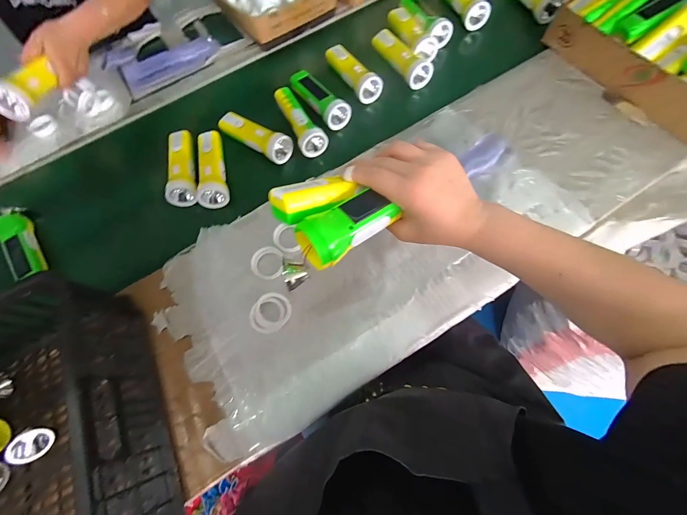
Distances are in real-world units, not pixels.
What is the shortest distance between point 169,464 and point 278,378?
0.17 meters

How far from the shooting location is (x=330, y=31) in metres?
0.72

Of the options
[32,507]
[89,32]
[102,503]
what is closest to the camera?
[102,503]

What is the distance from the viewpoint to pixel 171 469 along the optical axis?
0.38 metres

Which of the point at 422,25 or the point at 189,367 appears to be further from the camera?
the point at 422,25

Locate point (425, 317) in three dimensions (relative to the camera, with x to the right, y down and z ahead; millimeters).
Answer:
(119, 87, 429)

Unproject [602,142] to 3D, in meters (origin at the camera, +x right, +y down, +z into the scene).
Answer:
(0.424, -0.188, 0.482)

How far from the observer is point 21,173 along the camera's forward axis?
616mm

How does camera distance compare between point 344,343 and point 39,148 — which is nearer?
point 344,343

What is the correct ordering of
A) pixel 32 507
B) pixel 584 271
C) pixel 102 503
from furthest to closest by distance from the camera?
pixel 32 507
pixel 102 503
pixel 584 271

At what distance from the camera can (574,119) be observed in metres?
0.51

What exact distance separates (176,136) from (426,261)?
20.83 inches

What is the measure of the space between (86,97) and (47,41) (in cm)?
16.6

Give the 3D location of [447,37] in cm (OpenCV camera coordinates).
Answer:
(20.5, -43.6, 58.2)

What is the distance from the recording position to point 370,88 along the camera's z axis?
0.56 m

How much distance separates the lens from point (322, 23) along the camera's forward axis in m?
0.67

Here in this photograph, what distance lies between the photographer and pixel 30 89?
0.46 meters

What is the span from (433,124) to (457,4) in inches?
11.10

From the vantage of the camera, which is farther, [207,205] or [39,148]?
[39,148]

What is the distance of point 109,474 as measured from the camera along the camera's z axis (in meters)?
0.37

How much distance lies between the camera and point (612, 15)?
45.3 centimetres

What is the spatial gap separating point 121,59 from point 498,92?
82.2 cm

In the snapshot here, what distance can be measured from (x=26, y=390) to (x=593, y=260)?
71.4 cm
